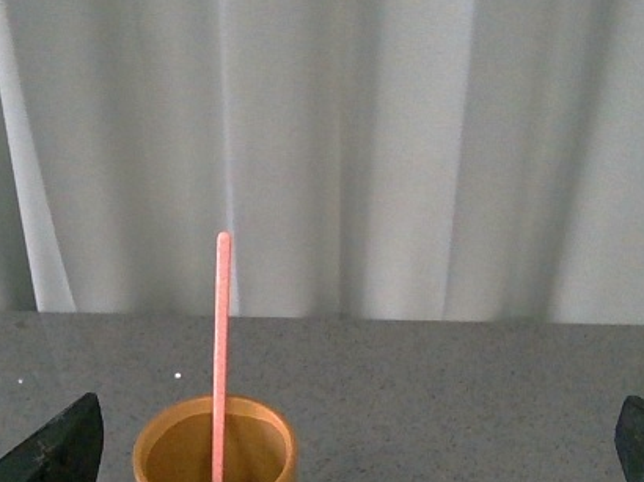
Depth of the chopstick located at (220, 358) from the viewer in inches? 13.0
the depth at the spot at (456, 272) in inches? 24.3
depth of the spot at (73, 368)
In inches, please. 22.1
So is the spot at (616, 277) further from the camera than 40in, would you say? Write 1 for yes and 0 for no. 0
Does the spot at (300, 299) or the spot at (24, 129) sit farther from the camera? spot at (300, 299)
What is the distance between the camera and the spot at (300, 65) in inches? 20.7
